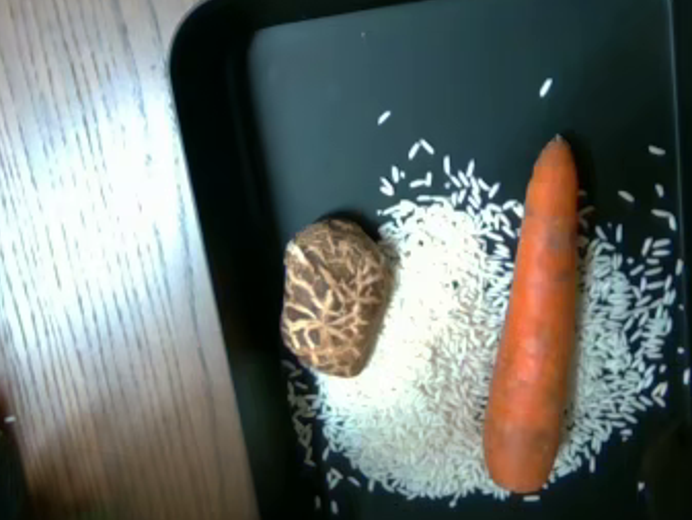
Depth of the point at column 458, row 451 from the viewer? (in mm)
I'd say 292 millimeters.
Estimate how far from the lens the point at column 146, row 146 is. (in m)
I'd say 0.274 meters.
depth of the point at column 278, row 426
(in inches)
About 11.5 inches.
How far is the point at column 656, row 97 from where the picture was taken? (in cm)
24.3 centimeters or so.
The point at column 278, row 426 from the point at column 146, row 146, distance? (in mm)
Just about 131 millimeters.
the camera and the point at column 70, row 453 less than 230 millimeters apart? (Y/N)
N.
